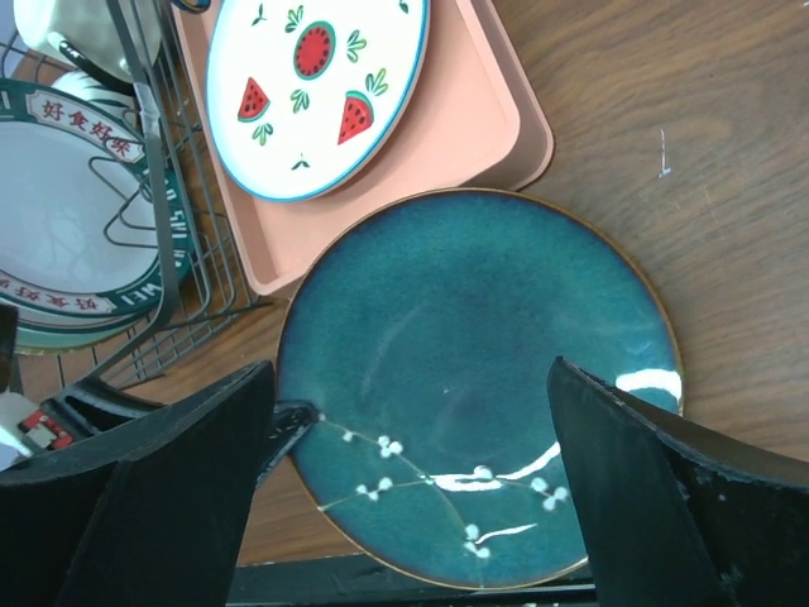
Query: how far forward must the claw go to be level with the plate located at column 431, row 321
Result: ~0.095 meters
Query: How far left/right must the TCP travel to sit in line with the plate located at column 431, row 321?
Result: 0.011 meters to the right
